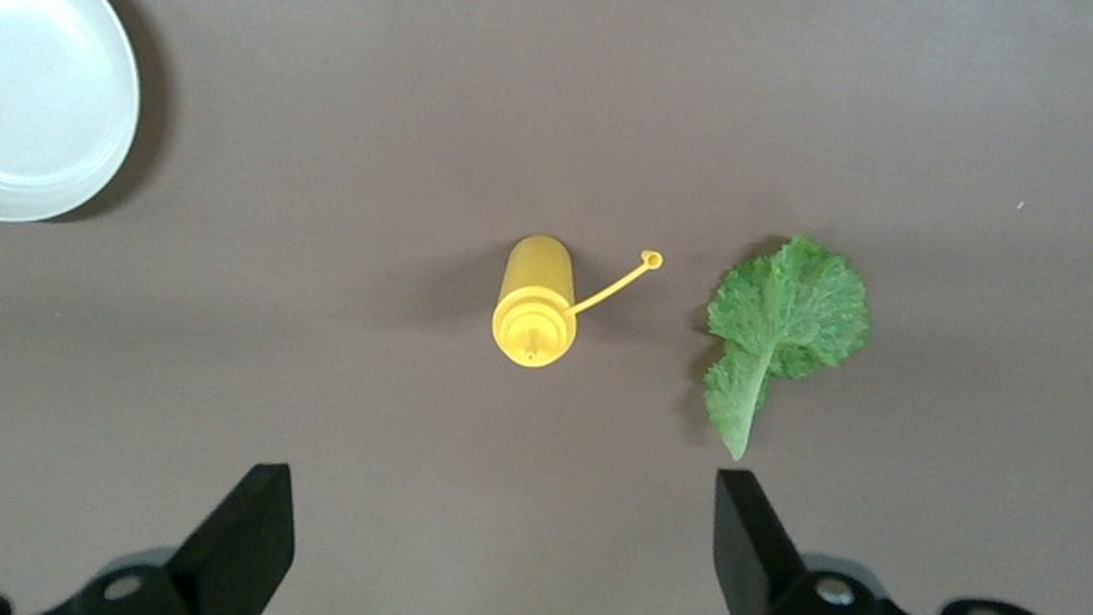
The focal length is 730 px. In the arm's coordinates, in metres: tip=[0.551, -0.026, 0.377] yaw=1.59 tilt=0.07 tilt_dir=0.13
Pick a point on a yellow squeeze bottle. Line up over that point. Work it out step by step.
Yellow squeeze bottle: pixel (533, 303)
Spot straight below the gripper: (533, 209)
Offset right in the image ≈ 0.001 m
Offset up in the image ≈ -0.028 m
Image right, in the arm's axes = (cos(yaw), sin(yaw)) = (cos(1.59), sin(1.59)) = (-0.019, 1.000)
Image up, in the arm's axes = (-sin(yaw), cos(yaw)) = (-1.000, -0.019)
Move = offset right × image right + offset up × image up = 0.001 × (-0.019, 1.000) + (-0.028) × (-1.000, -0.019) = (0.028, 0.002) m
Target = tip + move = (0.551, -0.026) + (0.028, 0.002) = (0.579, -0.024) m
Distance to move = √(0.028² + 0.002²) = 0.028 m
Already lined up (within 0.02 m)? 0.028 ≥ 0.02, so no
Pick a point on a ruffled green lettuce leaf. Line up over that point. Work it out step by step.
Ruffled green lettuce leaf: pixel (787, 318)
Spot straight below the gripper: (533, 209)
Offset right in the image ≈ 0.187 m
Offset up in the image ≈ -0.082 m
Image right, in the arm's axes = (cos(yaw), sin(yaw)) = (cos(1.59), sin(1.59)) = (-0.019, 1.000)
Image up, in the arm's axes = (-sin(yaw), cos(yaw)) = (-1.000, -0.019)
Move = offset right × image right + offset up × image up = 0.187 × (-0.019, 1.000) + (-0.082) × (-1.000, -0.019) = (0.078, 0.189) m
Target = tip + move = (0.551, -0.026) + (0.078, 0.189) = (0.629, 0.163) m
Distance to move = √(0.078² + 0.189²) = 0.204 m
Already lined up (within 0.02 m)? 0.204 ≥ 0.02, so no
